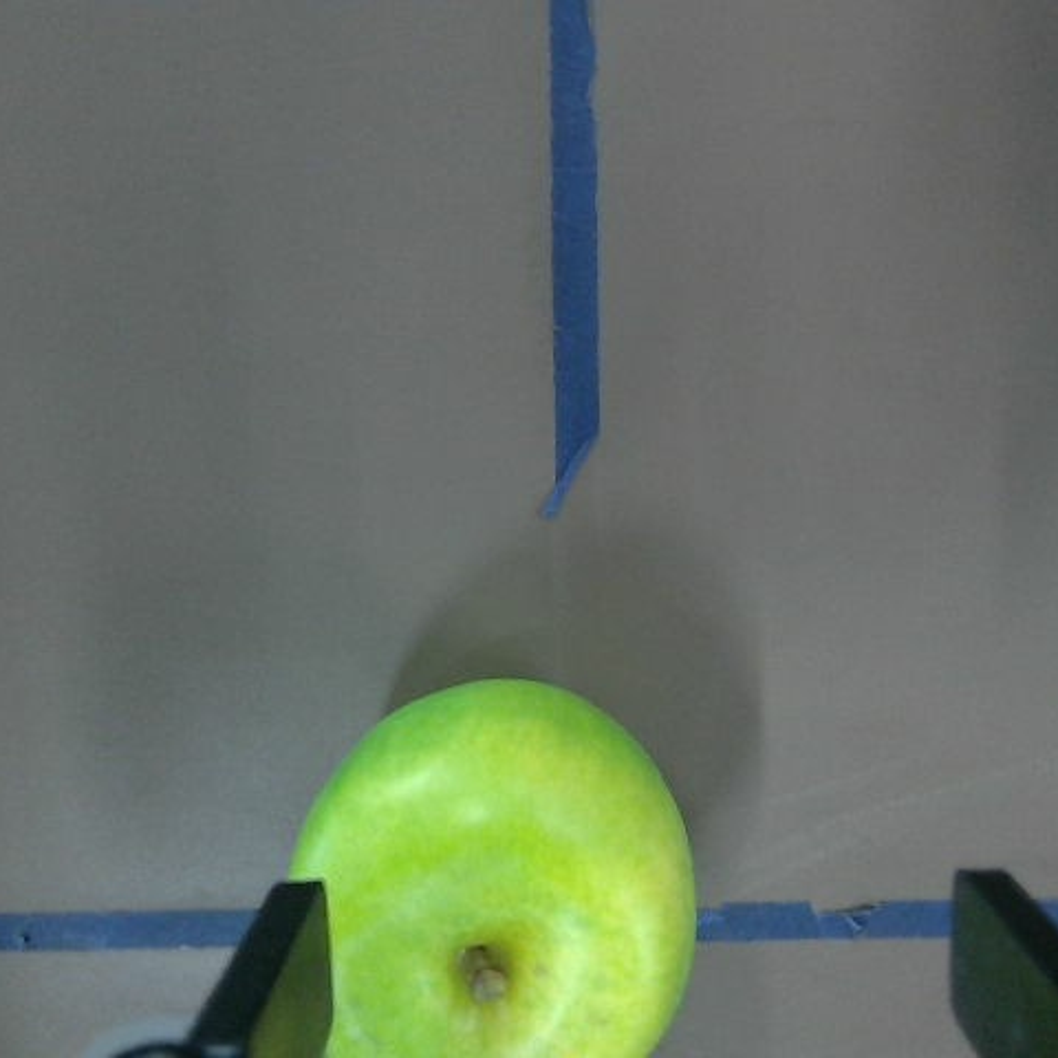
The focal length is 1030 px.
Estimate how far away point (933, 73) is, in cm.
21.2
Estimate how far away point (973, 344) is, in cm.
22.0
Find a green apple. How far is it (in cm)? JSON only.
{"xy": [497, 847], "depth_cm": 17.6}
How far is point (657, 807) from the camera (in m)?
0.191
